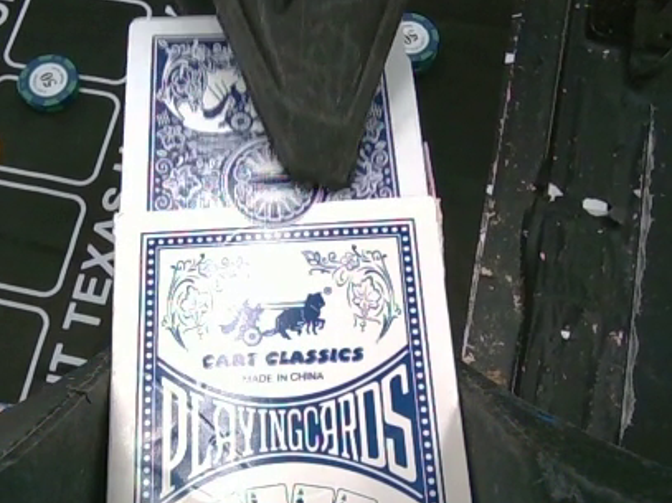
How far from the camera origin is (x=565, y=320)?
1.369ft

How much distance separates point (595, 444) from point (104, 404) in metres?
0.082

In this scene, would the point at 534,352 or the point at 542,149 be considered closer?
the point at 534,352

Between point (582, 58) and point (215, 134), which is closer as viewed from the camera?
point (215, 134)

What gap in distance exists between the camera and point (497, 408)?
109 mm

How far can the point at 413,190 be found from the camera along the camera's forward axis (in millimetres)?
132

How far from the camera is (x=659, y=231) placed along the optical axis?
43.7cm

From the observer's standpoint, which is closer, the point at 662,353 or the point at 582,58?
the point at 662,353

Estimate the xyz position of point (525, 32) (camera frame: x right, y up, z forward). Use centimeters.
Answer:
(13.7, 15.9, 48.6)

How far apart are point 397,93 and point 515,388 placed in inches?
11.99

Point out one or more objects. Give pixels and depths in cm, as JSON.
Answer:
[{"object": "protruding card", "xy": [179, 132], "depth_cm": 13.8}]

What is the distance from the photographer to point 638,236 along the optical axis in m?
0.437

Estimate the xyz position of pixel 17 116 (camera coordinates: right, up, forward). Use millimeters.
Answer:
(-220, 94, 436)

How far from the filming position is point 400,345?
0.120 metres

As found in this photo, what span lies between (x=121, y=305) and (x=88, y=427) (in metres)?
0.026

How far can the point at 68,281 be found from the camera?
1.313ft

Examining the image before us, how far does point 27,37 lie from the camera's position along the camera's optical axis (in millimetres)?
457

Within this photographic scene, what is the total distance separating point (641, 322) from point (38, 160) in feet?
1.333
